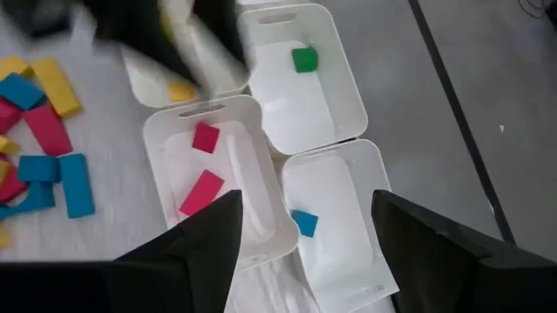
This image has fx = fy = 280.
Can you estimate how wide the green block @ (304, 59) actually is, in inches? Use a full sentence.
A gripper closing on the green block @ (304, 59) needs an opening of about 1.5 inches.
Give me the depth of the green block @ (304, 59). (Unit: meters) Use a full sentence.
The distance between the lens and the green block @ (304, 59) is 0.444 meters.
